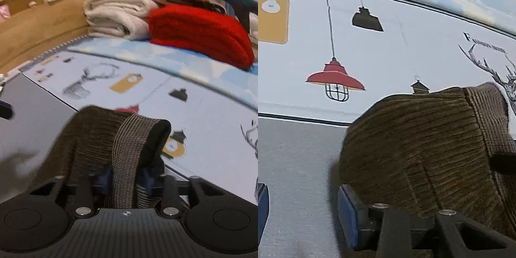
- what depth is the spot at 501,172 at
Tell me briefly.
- It's 24.0 centimetres away.
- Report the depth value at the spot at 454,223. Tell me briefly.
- 9.7 centimetres from the camera.
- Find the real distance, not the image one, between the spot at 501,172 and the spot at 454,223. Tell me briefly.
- I get 16.1 centimetres.
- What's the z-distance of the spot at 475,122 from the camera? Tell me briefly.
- Maybe 24.0 centimetres.
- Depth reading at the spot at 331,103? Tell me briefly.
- Maybe 38.6 centimetres.
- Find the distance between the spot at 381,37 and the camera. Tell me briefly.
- That's 51.1 centimetres.
